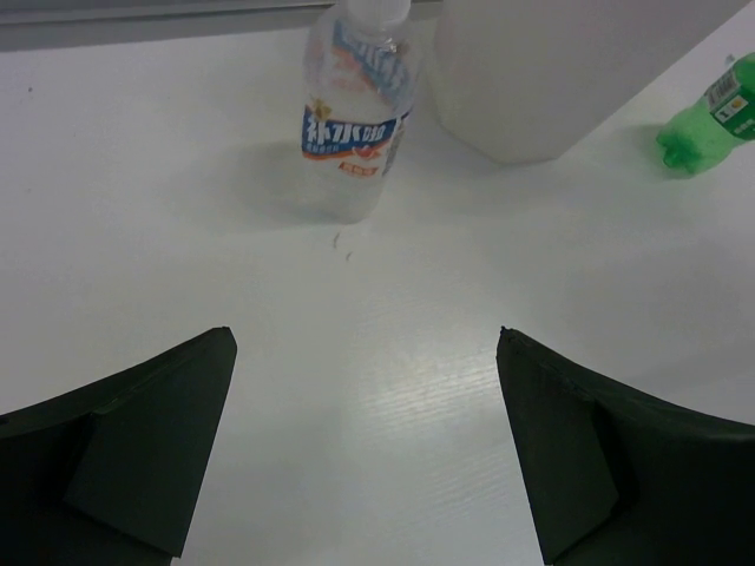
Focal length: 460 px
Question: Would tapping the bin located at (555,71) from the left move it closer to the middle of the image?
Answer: no

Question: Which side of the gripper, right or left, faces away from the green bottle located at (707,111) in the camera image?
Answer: left

